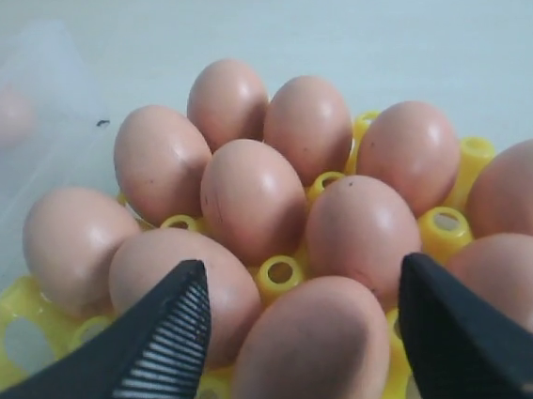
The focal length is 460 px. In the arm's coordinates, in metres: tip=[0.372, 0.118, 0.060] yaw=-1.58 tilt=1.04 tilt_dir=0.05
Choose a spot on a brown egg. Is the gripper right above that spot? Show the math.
Brown egg: at (314, 355)
Spot straight below the gripper: (307, 316)
Gap right in the picture ≈ 0.002 m
Gap up in the picture ≈ -0.010 m
Picture right, in the arm's axes = (cos(yaw), sin(yaw)) = (cos(-1.58), sin(-1.58)) = (-0.009, -1.000)
Picture up, in the arm's axes = (-sin(yaw), cos(yaw)) = (1.000, -0.009)
Move = gap right * picture right + gap up * picture up = 0.002 * (-0.009, -1.000) + (-0.010) * (1.000, -0.009) = (-0.010, -0.002) m
New position = tip + move = (0.372, 0.118) + (-0.010, -0.002) = (0.362, 0.116) m
Distance to move = sqrt((-0.010)^2 + (-0.002)^2) = 0.010 m
Lined up (within 0.02 m)? 0.010 < 0.02, so yes
